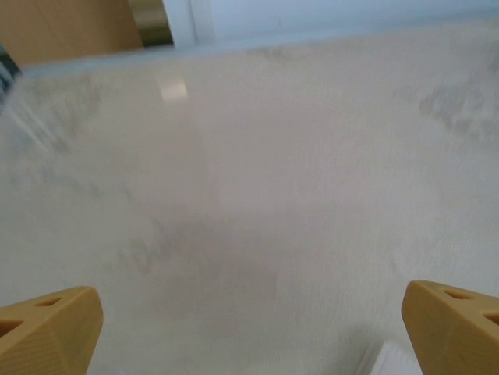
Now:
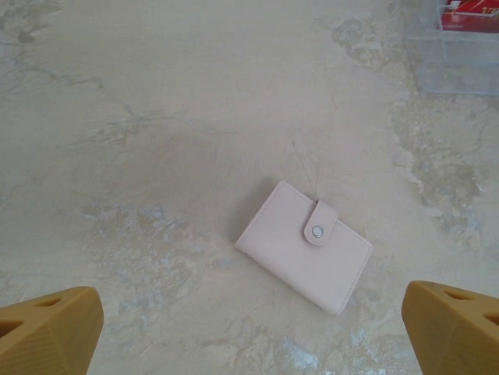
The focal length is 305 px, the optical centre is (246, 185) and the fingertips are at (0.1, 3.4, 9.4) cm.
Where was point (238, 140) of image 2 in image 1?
[307, 262]
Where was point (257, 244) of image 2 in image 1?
out of view
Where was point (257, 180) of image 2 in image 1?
[342, 332]
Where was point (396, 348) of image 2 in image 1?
out of view
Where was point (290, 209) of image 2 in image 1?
out of view
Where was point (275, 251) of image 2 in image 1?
out of view
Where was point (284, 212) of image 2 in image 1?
out of view
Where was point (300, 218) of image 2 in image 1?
out of view
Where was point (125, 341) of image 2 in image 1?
out of view
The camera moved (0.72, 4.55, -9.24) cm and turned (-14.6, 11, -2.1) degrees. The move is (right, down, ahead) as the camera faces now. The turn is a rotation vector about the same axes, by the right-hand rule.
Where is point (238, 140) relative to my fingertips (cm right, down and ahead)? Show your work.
In image 1: (307, 262)
Lens distortion: small
Corrected for the turn = (307, 262) rotated by (14.6, -11, 2.1) degrees = (245, 183)
Shift in y = 183 - 140 = 43 px
Pixels from centre = 183 - 185 = -2 px
Depth = (focal length × move down - pixels from centre × move ahead) / shift = (305 × 4.55 - (-2) × (-9.24)) / 43 = (1387.75 - 18.48) / 43 = 1369.27 / 43 = 31.8 cm
Right of the camera = (x - centre x) × depth / focal length = (238 - 246) × 31.8 / 305 = -0.8 cm
Down from the camera = (y - centre y) × depth / focal length = (140 - 185) × 31.8 / 305 = -4.7 cm
Offset = (right, down, depth) - fingertips = (-0.8, -4.7, 31.8) - (0.1, 3.4, 9.4) = (-0.9, -8.1, 22.4) cm
Would the fingertips close on that exact spot? no
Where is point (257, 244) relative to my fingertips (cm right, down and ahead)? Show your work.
In image 1: out of view, so can't triangulate
Depth by eye ≈ 25.9 cm
Right of the camera = (x - centre x) × depth / focal length = (257 - 246) × 25.9 / 305 = 0.9 cm
Down from the camera = (y - centre y) × depth / focal length = (244 - 185) × 25.9 / 305 = 5.0 cm
Offset = (right, down, depth) - fingertips = (0.9, 5.0, 25.9) - (0.1, 3.4, 9.4) = (0.8, 1.6, 16.5) cm
Would the fingertips close on that exact spot? no
